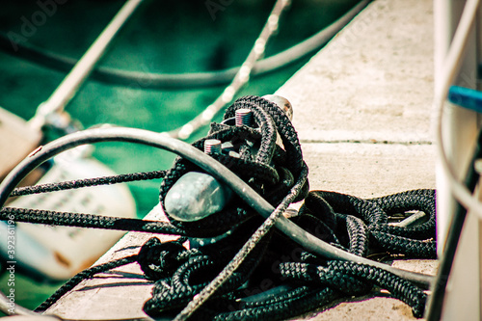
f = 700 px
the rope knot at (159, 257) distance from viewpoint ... 69.6 cm
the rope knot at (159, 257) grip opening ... 4.8 cm
